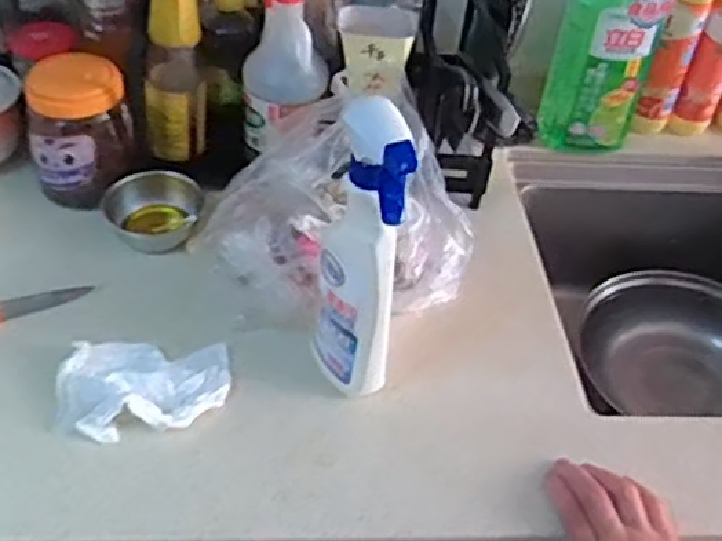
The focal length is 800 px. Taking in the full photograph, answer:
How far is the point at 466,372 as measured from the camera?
0.741 m

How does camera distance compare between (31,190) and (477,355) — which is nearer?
(477,355)

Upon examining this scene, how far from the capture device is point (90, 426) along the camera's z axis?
25.38 inches

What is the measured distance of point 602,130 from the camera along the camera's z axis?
0.951 m

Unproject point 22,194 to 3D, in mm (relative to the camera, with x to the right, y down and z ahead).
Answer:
(-359, -82, 841)

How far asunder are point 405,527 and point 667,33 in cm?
63.1

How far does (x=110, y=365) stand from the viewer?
2.218 ft

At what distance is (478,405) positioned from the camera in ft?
2.353

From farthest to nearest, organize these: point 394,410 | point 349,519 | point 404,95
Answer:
point 404,95 → point 394,410 → point 349,519

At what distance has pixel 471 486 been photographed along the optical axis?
0.657m

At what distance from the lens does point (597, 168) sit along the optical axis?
99.3 centimetres

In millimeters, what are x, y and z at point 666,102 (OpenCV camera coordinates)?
(382, -211, 981)

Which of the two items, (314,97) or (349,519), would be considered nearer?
(349,519)

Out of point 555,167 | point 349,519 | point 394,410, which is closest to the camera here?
point 349,519

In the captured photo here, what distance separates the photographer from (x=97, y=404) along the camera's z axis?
65.6 cm

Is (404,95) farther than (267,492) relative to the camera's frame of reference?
Yes

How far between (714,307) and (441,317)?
1.492 feet

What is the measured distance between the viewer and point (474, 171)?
850 mm

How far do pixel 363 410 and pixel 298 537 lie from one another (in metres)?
0.123

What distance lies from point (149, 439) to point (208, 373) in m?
0.071

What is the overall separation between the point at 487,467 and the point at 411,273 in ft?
0.582

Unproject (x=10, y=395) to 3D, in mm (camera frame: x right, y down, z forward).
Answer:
(-297, 104, 692)

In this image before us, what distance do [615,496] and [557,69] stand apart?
0.523 meters
